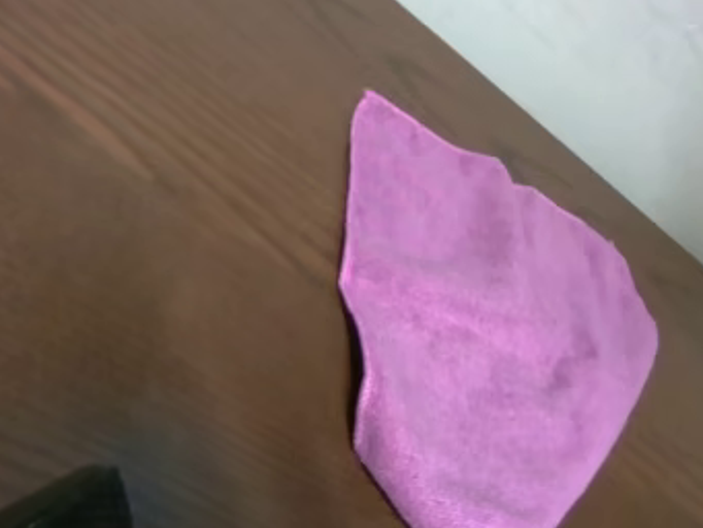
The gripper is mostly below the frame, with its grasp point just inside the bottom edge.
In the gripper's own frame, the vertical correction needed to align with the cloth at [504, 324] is 13.5 cm down.
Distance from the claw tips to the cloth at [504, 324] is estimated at 30.7 cm.
